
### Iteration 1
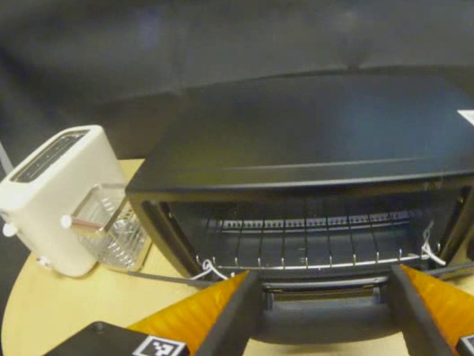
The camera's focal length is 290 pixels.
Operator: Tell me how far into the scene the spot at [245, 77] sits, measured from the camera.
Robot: I'd say 497 mm.
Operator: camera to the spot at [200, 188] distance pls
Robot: 200 mm or so.
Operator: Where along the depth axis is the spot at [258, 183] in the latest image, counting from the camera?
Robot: 189 mm from the camera.

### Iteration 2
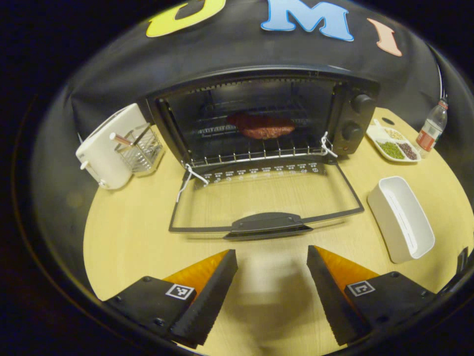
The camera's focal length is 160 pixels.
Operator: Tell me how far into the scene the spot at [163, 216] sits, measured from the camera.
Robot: I'd say 265 mm.
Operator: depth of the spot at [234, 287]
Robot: Around 164 mm.
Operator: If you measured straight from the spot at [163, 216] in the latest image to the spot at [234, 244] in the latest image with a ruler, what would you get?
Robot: The distance is about 147 mm.
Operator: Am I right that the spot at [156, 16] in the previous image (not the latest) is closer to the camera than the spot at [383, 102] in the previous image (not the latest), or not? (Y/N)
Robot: N
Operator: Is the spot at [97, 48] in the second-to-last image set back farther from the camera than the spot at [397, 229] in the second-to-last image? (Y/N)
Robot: Y
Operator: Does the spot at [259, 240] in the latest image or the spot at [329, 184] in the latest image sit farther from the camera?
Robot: The spot at [329, 184] in the latest image is more distant.
